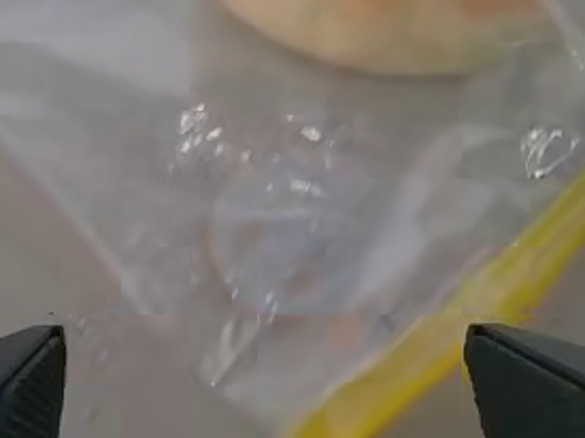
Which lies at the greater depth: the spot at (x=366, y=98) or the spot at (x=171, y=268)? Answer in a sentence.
Of the spot at (x=366, y=98) and the spot at (x=171, y=268), the one sitting further away is the spot at (x=366, y=98).
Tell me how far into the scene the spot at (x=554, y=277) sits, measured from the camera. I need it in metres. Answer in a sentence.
Seen from the camera, the spot at (x=554, y=277) lies at a depth of 0.201 m.
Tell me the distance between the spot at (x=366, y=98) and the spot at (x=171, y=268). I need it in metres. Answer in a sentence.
The spot at (x=171, y=268) lies at a distance from the spot at (x=366, y=98) of about 0.087 m.
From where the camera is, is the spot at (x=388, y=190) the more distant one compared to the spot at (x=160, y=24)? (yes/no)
no
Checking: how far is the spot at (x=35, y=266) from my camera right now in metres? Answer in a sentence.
In camera coordinates, the spot at (x=35, y=266) has a depth of 0.171 m.
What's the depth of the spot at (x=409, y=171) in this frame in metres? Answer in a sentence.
Relative to the camera, the spot at (x=409, y=171) sits at a depth of 0.220 m.
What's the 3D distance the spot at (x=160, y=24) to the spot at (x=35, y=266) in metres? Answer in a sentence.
Between the spot at (x=160, y=24) and the spot at (x=35, y=266), the distance is 0.104 m.
